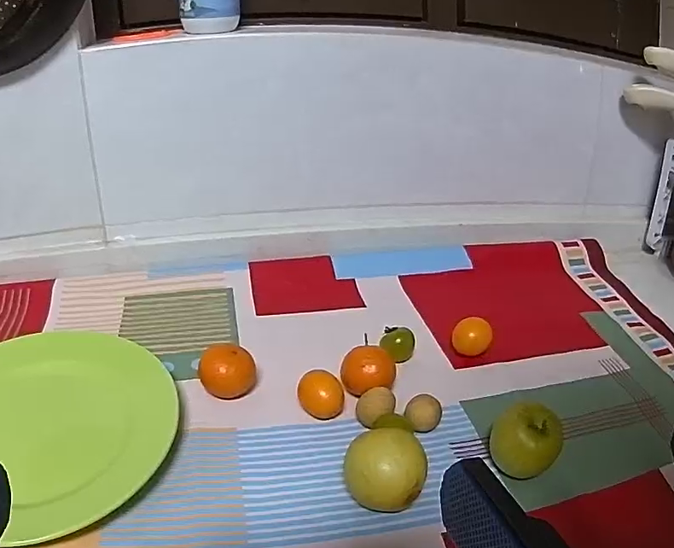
Checking: how far is the small green tomato at column 398, row 341 from my camera right now? Reply in plain English.
The small green tomato at column 398, row 341 has a depth from the camera of 416 mm.

How far is the lime green plate at column 36, row 437 from the small green tomato at column 398, row 341? Reply in plain English.
Going straight from the lime green plate at column 36, row 437 to the small green tomato at column 398, row 341 covers 284 mm.

What is the Euclidean distance between the small tangerine at column 473, row 336 and pixel column 618, row 510? Reply in plain English.
The distance of the small tangerine at column 473, row 336 from pixel column 618, row 510 is about 187 mm.

distance camera the small tangerine at column 473, row 336
Reply in plain English.
The small tangerine at column 473, row 336 appears at a camera distance of 425 mm.

What's the straight distance from pixel column 588, row 464 over to the orange at column 228, row 370? Reply in plain English.
The actual distance between pixel column 588, row 464 and the orange at column 228, row 370 is close to 270 mm.

Estimate depth: the lime green plate at column 36, row 437. Reply in plain English.
From where the picture was taken, the lime green plate at column 36, row 437 is about 306 mm away.

